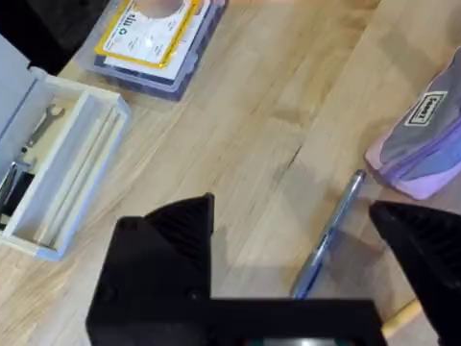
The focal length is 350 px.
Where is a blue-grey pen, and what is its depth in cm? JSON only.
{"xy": [305, 279], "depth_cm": 32.1}
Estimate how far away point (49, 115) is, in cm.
42.0
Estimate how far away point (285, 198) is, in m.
0.36
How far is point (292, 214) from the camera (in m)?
0.35
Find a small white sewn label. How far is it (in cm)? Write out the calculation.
Pixel: (423, 113)
Edge pixels: (414, 126), (436, 92)
Apparent size = √((436 − 414)² + (126 − 92)²) = 40 px
True size ≈ 3.7 cm
Distance = focal length × true size ÷ apparent size = 350 × 3.7 ÷ 40 = 32.4 cm
